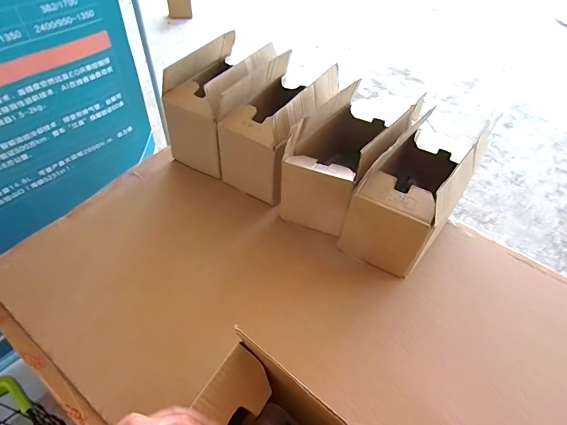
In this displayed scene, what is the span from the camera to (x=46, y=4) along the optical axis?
0.731 m

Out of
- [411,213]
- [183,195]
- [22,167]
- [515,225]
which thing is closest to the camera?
[411,213]

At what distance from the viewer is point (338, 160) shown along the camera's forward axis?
78.1 cm

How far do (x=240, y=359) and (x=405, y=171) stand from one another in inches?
19.42

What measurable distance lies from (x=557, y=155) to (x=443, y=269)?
77.52 inches

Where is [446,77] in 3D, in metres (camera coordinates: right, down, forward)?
(1.140, -0.940, 2.545)

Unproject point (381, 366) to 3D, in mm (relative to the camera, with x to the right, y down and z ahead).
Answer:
(157, 246, 584)

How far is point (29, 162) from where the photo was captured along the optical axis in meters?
0.880

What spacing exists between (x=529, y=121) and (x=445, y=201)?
2233 millimetres

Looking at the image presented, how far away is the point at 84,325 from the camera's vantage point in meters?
0.601

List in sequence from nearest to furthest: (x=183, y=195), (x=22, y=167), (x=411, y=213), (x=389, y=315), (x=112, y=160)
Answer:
(x=411, y=213) → (x=389, y=315) → (x=183, y=195) → (x=22, y=167) → (x=112, y=160)

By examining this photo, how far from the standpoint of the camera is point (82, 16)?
79.0 centimetres

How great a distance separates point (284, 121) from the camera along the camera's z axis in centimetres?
62.5

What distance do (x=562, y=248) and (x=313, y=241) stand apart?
1571 millimetres

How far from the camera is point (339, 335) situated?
61.8 centimetres

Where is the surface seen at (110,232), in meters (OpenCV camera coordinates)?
(-0.331, 0.038, 0.698)

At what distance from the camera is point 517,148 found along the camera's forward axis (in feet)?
6.956

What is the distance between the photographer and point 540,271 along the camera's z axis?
0.686 meters

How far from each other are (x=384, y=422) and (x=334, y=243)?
30.7 cm

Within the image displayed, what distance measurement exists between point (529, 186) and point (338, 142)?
1665 millimetres

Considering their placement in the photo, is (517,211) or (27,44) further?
(517,211)

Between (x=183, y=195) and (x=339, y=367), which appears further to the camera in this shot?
(x=183, y=195)

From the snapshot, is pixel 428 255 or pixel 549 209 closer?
pixel 428 255
